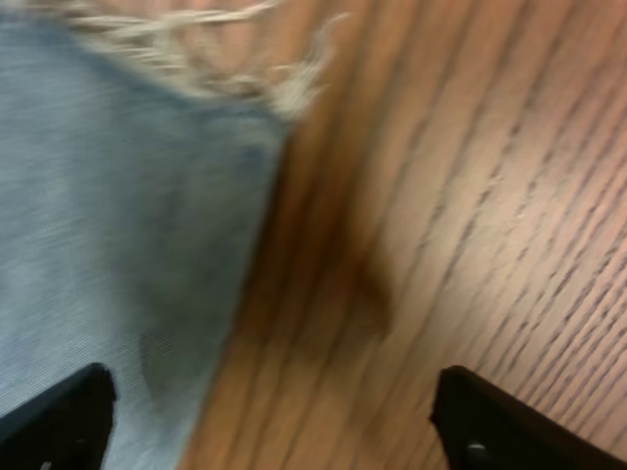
> Lining up with the denim @ (67, 183) — what's the left/right and up/down move for the gripper (millimetres)?
53 mm to the left; 38 mm up
> Estimate the camera's range to the denim @ (67, 183). Give it in millimetres.
around 108 mm
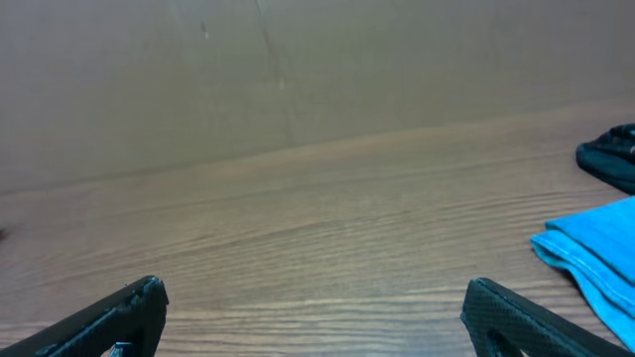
> Estimate the camera's range to the denim @ (585, 246). Give it in millimetres.
around 267 mm
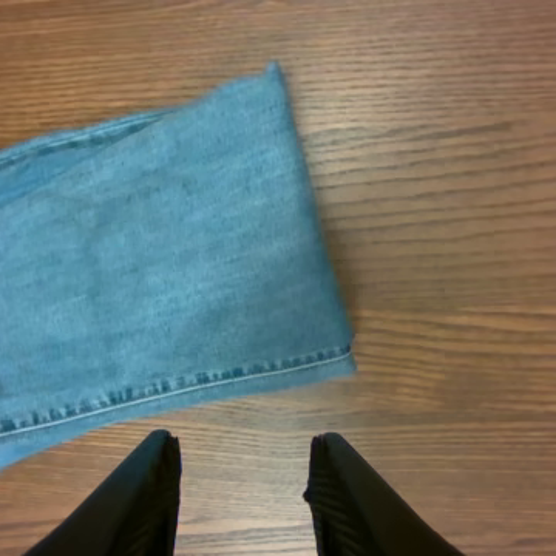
> Estimate the camera's range to the denim @ (64, 284). Give it in millimetres.
around 349 mm
